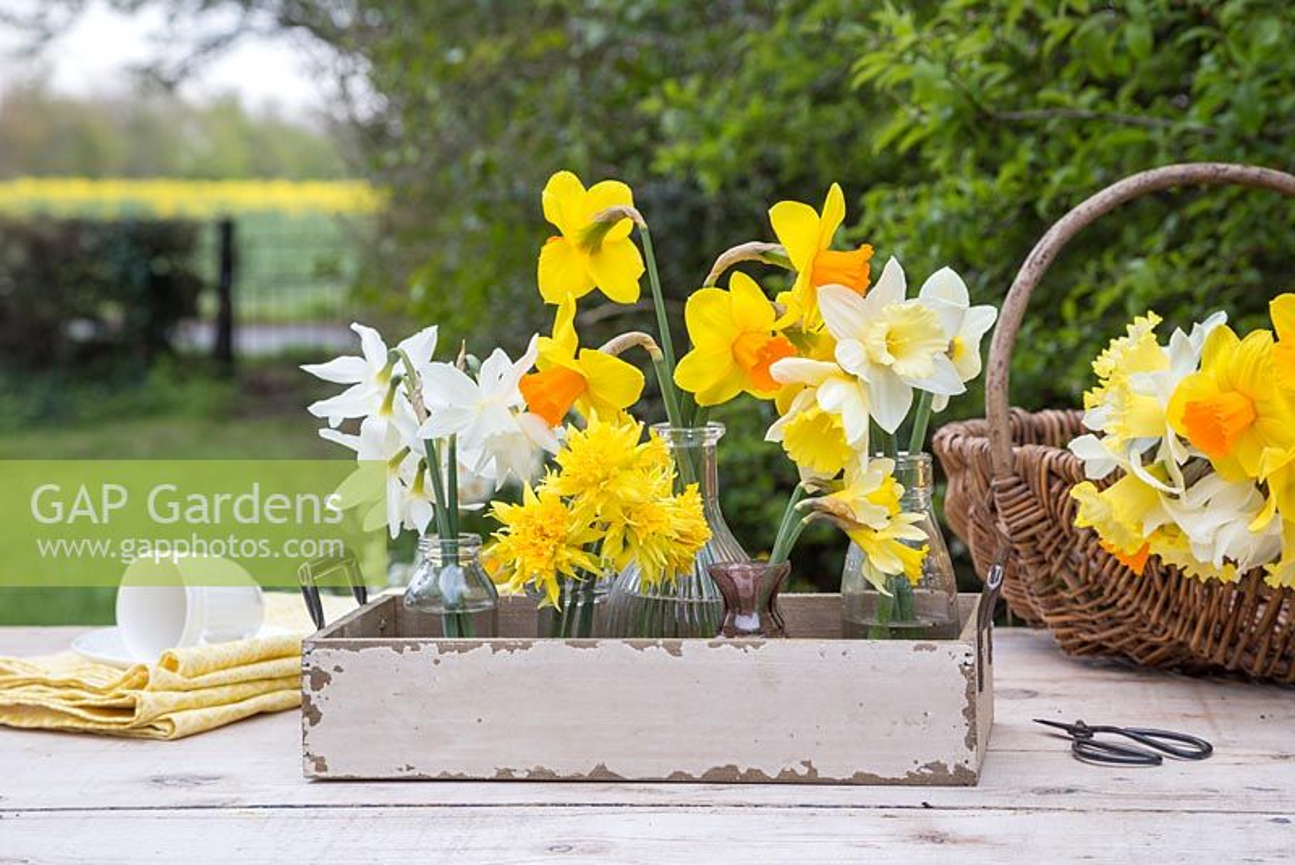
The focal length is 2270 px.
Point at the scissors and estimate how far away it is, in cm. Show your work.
Position in the image: (1129, 752)
Edges: (1035, 721), (1213, 752)
Size in pixels = √((1213 − 1035)² + (752 − 721)²) = 181 px
Physical size ≈ 11.1 cm
Distance from the camera = focal length × physical size / size in pixels = 2270 × 11.1 / 181 = 139.2 cm
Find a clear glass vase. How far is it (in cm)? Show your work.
Position in the image: (696, 583)
Edges: (661, 635), (713, 423)
Size in pixels = √((713 − 661)² + (635 − 423)²) = 218 px
Physical size ≈ 13.0 cm
Distance from the camera = focal length × physical size / size in pixels = 2270 × 13.0 / 218 = 135.4 cm
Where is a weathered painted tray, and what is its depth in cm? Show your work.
Position in the image: (646, 702)
Edges: (306, 697), (991, 707)
Size in pixels = √((991 − 306)² + (707 − 697)²) = 685 px
Physical size ≈ 39.8 cm
Distance from the camera = focal length × physical size / size in pixels = 2270 × 39.8 / 685 = 131.9 cm
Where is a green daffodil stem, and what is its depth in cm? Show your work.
Position in the image: (662, 332)
Edges: (645, 222), (677, 426)
Size in pixels = √((677 − 645)² + (426 − 222)²) = 206 px
Physical size ≈ 12.5 cm
Distance from the camera = focal length × physical size / size in pixels = 2270 × 12.5 / 206 = 137.7 cm
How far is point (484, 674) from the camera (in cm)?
132.5
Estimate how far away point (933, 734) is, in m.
1.31
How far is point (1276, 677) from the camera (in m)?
1.56
